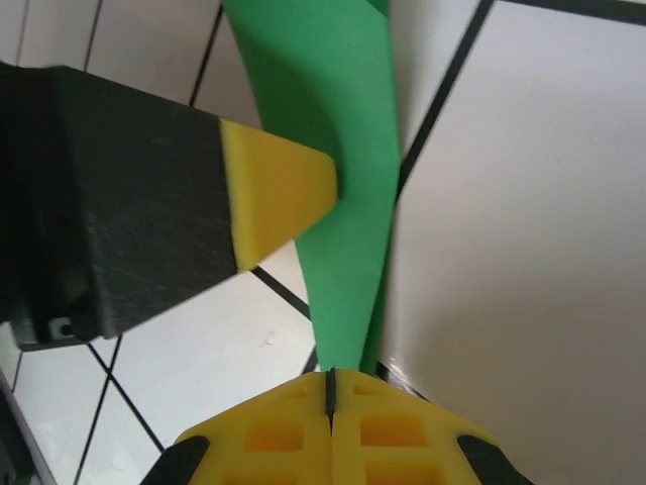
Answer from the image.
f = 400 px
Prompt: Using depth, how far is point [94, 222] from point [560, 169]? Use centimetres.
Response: About 9.8 centimetres.

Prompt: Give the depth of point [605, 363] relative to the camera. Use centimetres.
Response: About 8.3 centimetres.

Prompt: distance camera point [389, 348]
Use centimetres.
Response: About 11.2 centimetres.

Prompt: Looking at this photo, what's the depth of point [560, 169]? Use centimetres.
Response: About 8.7 centimetres.

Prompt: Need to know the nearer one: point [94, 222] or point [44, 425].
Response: Point [94, 222].

